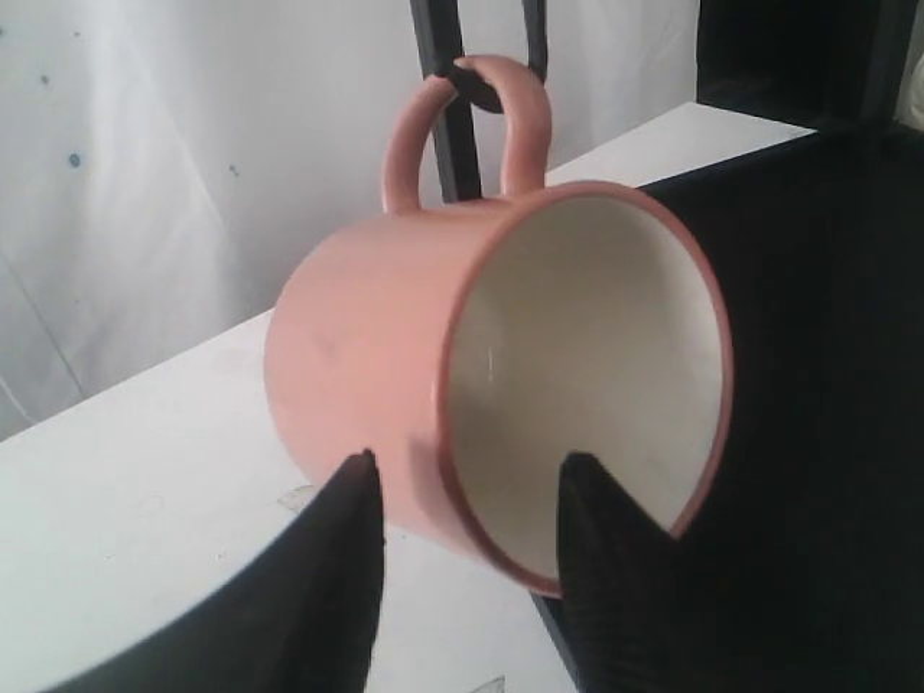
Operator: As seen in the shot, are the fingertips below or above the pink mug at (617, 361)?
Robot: Below
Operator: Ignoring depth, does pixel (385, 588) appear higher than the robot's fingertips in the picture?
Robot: No
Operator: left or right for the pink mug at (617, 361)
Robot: Right
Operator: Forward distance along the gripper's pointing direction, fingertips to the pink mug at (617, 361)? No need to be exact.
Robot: 7 cm
